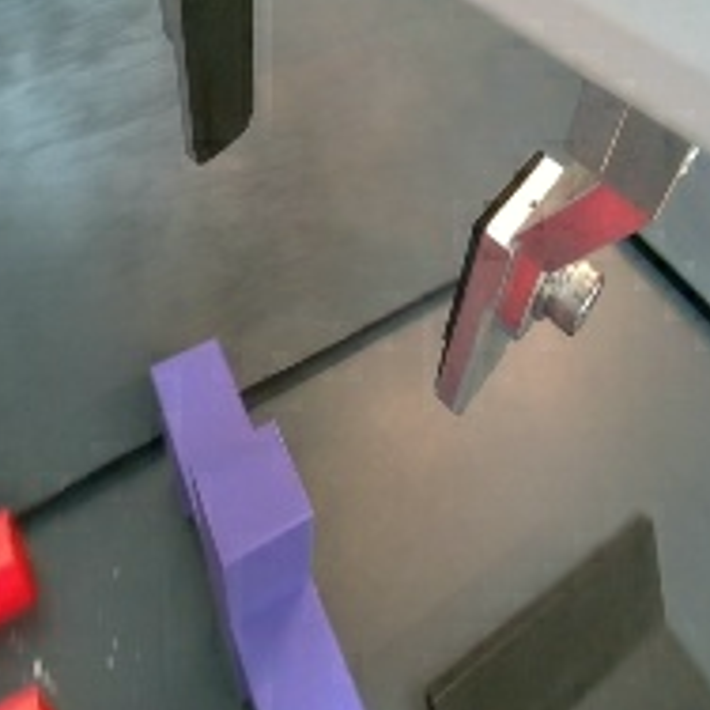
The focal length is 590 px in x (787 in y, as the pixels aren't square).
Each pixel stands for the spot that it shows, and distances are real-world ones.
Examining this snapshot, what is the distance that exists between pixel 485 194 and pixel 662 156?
0.298 m

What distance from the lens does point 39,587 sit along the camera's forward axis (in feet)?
0.849

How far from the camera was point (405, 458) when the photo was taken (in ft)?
1.042

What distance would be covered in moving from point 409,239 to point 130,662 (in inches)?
9.03

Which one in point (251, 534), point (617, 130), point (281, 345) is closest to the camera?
point (617, 130)

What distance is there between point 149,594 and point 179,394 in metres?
0.078

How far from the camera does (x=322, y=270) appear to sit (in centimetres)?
33.4

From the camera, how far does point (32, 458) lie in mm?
268

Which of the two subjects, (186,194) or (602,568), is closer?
(602,568)

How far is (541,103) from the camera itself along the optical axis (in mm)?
399

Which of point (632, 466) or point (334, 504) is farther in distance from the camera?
point (632, 466)

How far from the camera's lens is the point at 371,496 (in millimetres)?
304

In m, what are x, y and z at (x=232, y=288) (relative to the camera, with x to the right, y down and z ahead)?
(-0.066, -0.026, 0.311)

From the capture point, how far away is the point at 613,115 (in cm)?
9.4

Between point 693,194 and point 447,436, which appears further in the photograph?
point 693,194

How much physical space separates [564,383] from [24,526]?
0.977 feet

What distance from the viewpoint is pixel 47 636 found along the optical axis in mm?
249

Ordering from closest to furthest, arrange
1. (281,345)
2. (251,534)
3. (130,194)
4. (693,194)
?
(251,534) < (130,194) < (281,345) < (693,194)

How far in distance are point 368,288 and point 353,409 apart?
5.6 cm

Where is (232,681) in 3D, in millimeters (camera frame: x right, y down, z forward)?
(-53, 106, 250)

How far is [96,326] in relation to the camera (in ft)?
0.920

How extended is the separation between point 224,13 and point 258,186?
0.553ft

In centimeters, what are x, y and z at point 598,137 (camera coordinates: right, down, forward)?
(3.8, -2.6, 9.8)
